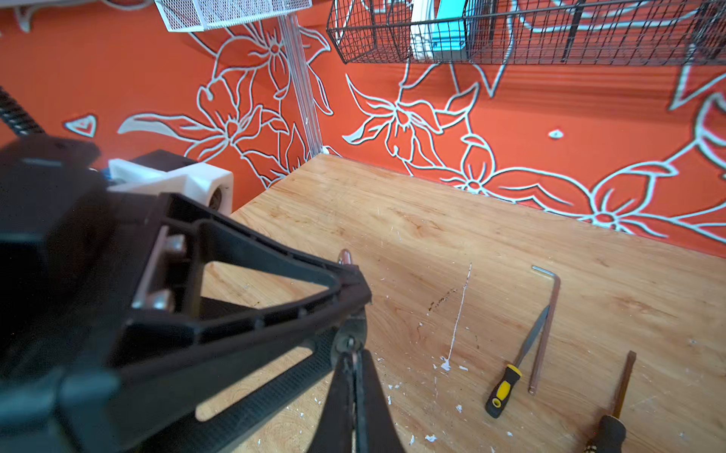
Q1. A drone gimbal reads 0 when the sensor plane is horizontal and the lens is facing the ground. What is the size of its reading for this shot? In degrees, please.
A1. about 49°

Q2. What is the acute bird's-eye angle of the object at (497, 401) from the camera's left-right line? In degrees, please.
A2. about 43°

